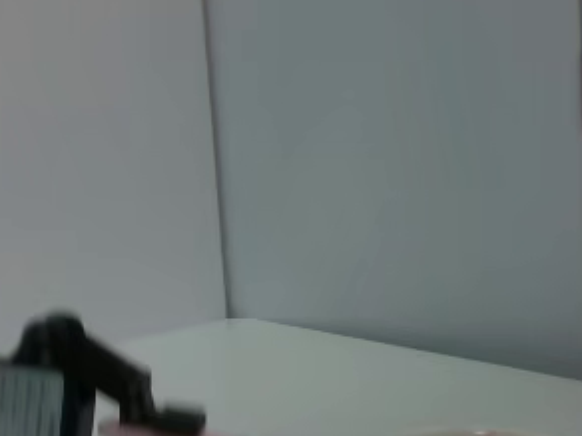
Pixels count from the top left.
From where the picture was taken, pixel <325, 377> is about 837 millimeters away.
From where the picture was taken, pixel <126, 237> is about 1003 millimeters away.
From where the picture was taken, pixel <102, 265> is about 993 millimeters away.
